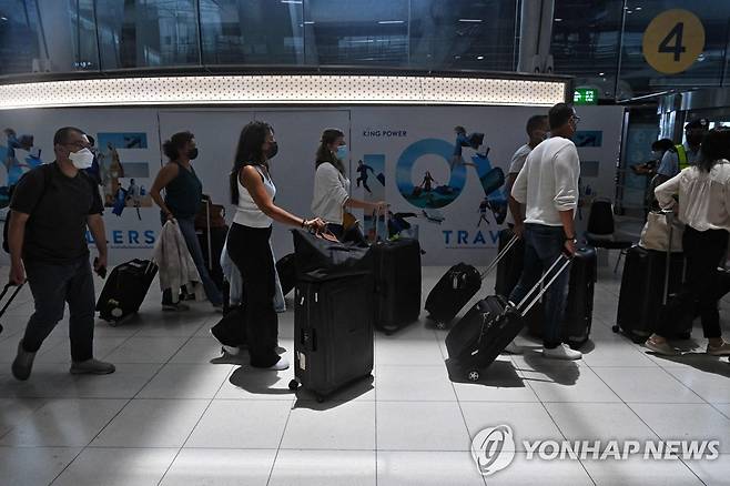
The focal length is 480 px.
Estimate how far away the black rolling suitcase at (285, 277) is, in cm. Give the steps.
Edge pixels: (285, 255), (286, 295)
Actual size ≈ 36.8 cm
Size in pixels = √((286 - 285)² + (295 - 255)²) = 40 px
Depth = focal length · actual size / size in pixels = 480 · 36.8 / 40 = 441.6 cm
